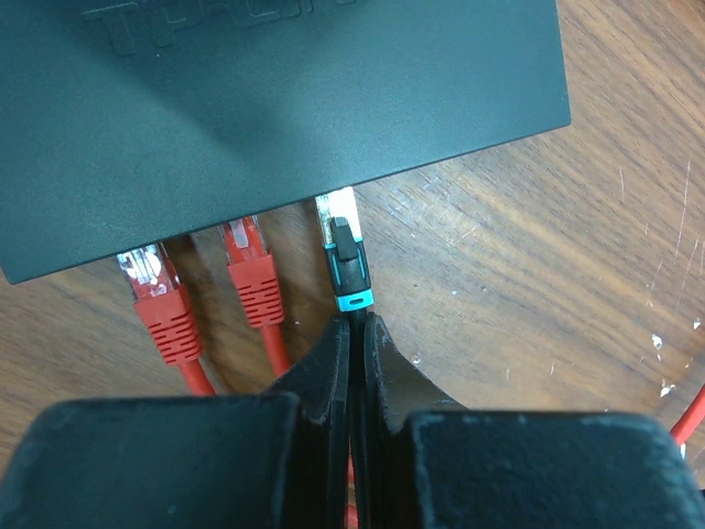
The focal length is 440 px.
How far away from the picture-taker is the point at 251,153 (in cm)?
11.0

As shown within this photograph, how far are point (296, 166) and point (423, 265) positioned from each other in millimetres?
61

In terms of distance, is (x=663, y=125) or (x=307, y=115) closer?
(x=307, y=115)

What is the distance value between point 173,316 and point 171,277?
12mm

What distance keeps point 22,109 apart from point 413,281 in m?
0.118

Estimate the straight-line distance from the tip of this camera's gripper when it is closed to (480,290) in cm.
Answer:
4.8

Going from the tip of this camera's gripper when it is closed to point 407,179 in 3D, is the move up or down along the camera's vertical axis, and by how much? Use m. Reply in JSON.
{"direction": "up", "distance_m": 0.049}

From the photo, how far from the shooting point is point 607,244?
0.542 ft

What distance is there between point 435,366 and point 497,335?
26 mm

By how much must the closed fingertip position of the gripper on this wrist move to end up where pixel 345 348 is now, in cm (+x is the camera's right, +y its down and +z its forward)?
(-0.3, 0.2, -3.6)

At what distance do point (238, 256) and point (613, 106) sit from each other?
14.0cm

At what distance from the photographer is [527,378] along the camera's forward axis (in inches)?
6.75

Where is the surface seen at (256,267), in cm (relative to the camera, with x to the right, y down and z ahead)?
(-3.1, -0.1, 13.0)

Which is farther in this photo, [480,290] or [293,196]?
[480,290]

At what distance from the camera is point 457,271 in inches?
6.13

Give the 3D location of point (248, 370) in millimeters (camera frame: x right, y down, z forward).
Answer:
(-39, 34, 149)

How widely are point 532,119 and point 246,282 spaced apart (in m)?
0.096

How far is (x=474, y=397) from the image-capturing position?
0.553 ft

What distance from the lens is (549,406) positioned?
6.95 inches

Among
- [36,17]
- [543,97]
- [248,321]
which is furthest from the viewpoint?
[248,321]

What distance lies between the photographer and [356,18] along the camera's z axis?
0.108m

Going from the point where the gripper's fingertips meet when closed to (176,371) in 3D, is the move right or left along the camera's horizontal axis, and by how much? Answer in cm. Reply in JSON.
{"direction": "left", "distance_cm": 6.0}

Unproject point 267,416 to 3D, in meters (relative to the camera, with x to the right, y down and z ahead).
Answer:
(-0.007, 0.011, 0.034)

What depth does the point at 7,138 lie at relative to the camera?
9.9 centimetres

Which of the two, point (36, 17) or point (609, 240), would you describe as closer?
point (36, 17)

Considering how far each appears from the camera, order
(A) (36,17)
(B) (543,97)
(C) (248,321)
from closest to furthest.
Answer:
(A) (36,17)
(B) (543,97)
(C) (248,321)

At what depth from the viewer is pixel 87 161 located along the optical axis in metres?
0.103
